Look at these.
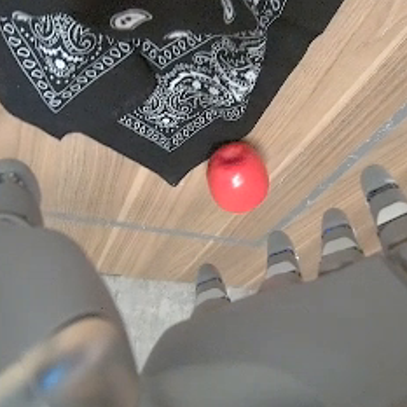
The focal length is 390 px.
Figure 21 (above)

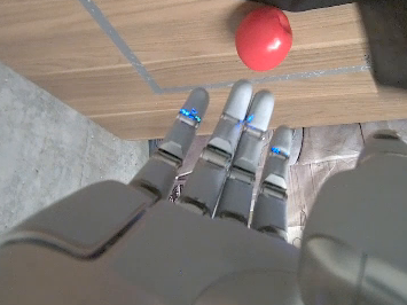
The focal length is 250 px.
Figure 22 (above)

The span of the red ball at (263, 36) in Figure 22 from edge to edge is 7.9 cm.
